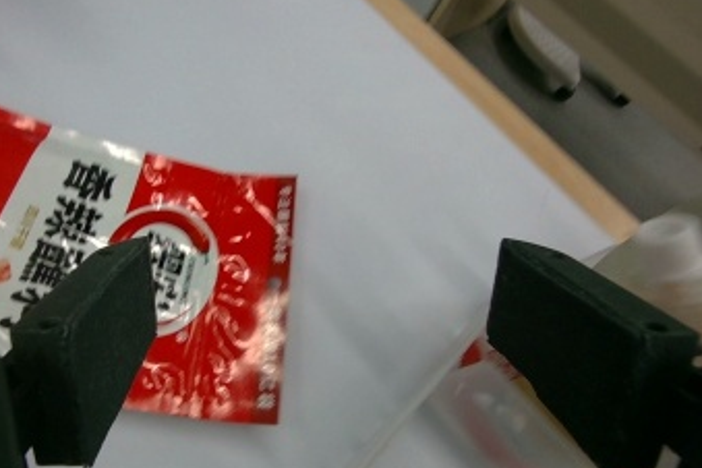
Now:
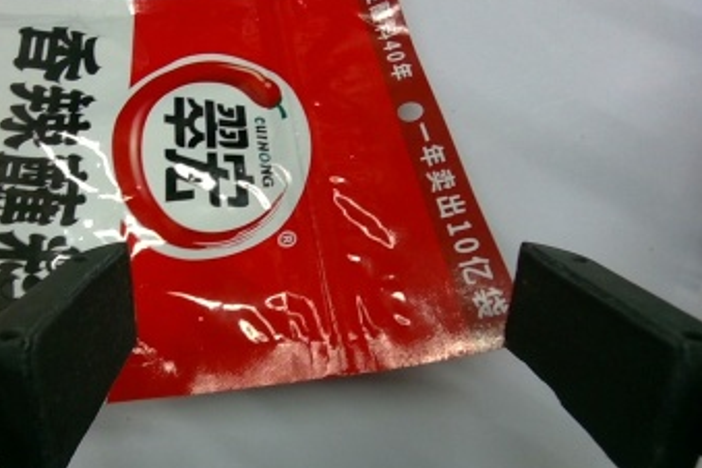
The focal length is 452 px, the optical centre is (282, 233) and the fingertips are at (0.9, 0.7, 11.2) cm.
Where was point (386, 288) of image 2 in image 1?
[221, 378]
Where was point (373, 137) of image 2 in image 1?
[248, 291]
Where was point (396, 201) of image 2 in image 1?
[245, 333]
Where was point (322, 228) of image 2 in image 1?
[201, 335]
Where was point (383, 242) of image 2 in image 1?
[229, 352]
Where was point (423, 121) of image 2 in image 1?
[278, 290]
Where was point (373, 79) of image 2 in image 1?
[262, 257]
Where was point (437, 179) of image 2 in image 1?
[271, 327]
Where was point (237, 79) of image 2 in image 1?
[187, 229]
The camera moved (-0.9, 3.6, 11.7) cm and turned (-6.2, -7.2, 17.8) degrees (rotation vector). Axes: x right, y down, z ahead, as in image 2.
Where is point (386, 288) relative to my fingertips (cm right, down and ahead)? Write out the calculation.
Same point in image 1: (221, 378)
Lens distortion: small
Without the rotation = (221, 378) rotated by (6.2, 7.2, -17.8) degrees = (316, 329)
Disparity in x = 316 - 386 = -70 px
Pixels from centre = 316 - 282 = 34 px
Depth = (focal length · move right - pixels from centre · move ahead) / disparity = (452 · (-0.9) - 34 · 11.7) / (-70) = (-406.8 - 397.8) / (-70) = -804.6 / (-70) = 11.5 cm
Right of the camera = (x - centre x) · depth / focal length = (386 - 282) · 11.5 / 452 = 2.6 cm
Down from the camera = (y - centre y) · depth / focal length = (288 - 233) · 11.5 / 452 = 1.4 cm
Offset = (right, down, depth) - fingertips = (2.6, 1.4, 11.5) - (0.9, 0.7, 11.2) = (1.7, 0.7, 0.3) cm
Between the fingers? yes
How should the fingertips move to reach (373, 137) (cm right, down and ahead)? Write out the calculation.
Same point in image 1: (248, 291)
Lens distortion: small
Without the rotation = (248, 291) rotated by (6.2, 7.2, -17.8) degrees = (316, 241)
Disparity in y = 241 - 137 = 104 px
Pixels from centre = 241 - 233 = 8 px
Depth = (focal length · move down - pixels from centre · move ahead) / disparity = (452 · 3.6 - 8 · 11.7) / 104 = (1627.2 - 93.6) / 104 = 1533.6 / 104 = 14.7 cm
Right of the camera = (x - centre x) · depth / focal length = (373 - 282) · 14.7 / 452 = 3.0 cm
Down from the camera = (y - centre y) · depth / focal length = (137 - 233) · 14.7 / 452 = -3.1 cm
Offset = (right, down, depth) - fingertips = (3.0, -3.1, 14.7) - (0.9, 0.7, 11.2) = (2.1, -3.8, 3.5) cm
Between the fingers? no
